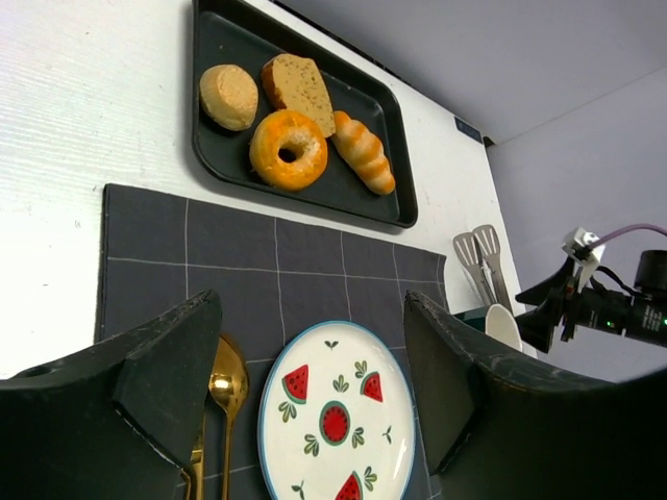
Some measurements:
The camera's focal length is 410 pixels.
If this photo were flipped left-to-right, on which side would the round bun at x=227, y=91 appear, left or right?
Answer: Right
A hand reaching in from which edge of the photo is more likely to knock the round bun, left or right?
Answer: Left
